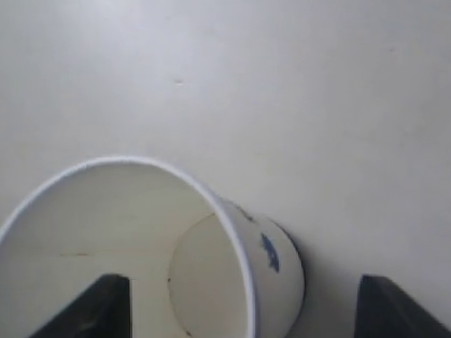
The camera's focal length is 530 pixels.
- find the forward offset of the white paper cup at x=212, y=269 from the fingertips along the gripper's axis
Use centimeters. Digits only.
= 7.3
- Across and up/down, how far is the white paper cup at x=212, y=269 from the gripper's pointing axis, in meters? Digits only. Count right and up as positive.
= [-0.012, -0.033]
